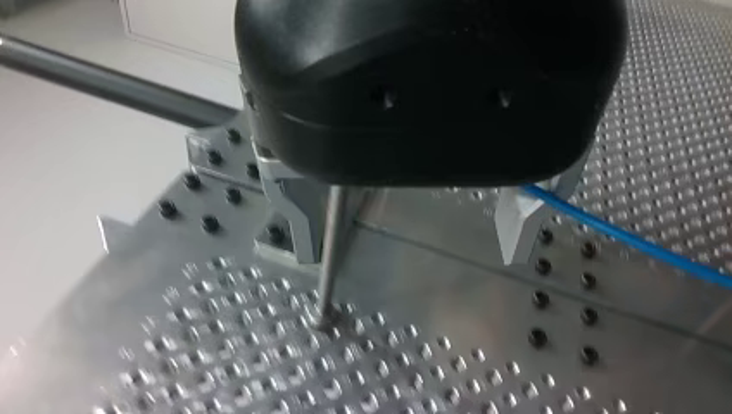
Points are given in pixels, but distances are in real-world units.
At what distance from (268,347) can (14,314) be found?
1.043m

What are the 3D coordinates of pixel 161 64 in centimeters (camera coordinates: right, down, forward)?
(-68.8, -50.8, 173.7)

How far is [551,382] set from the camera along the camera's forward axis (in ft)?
0.965

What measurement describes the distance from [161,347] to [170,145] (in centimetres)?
131.6

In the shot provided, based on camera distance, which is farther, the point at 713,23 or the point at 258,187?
the point at 713,23

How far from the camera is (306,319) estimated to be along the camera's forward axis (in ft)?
0.977

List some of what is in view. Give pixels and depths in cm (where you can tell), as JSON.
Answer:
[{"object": "cable", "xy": [632, 242]}, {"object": "thin post", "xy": [330, 259], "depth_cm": 26.3}]

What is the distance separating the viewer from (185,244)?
0.324m

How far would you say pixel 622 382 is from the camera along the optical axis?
300 millimetres

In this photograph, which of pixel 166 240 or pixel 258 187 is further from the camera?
pixel 258 187

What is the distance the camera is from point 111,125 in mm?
1503

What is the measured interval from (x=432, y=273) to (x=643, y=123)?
12.64 inches

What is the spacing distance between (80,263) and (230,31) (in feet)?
2.910

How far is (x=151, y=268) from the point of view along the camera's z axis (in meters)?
0.308

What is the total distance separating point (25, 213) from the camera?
4.099ft

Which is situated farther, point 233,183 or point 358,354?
point 233,183

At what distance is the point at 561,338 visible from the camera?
1.033ft

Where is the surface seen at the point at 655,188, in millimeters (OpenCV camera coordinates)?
(240, -25, 445)
